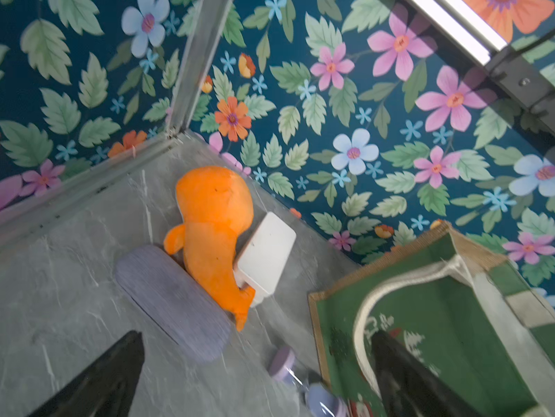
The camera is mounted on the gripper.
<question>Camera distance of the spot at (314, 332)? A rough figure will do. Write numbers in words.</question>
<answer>Three hundred ninety-six millimetres.</answer>
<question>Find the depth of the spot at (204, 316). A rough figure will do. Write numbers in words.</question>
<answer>Two hundred seventy-six millimetres.</answer>
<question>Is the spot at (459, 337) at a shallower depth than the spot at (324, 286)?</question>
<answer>Yep.</answer>
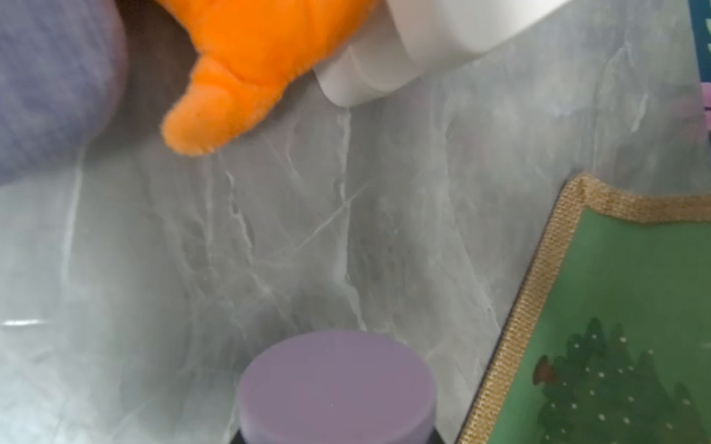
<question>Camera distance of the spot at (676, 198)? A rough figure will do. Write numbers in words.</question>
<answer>One hundred fifty-three millimetres.</answer>
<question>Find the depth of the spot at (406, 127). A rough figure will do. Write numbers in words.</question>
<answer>One hundred thirty-one millimetres.</answer>
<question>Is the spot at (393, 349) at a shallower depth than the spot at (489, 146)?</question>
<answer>Yep.</answer>
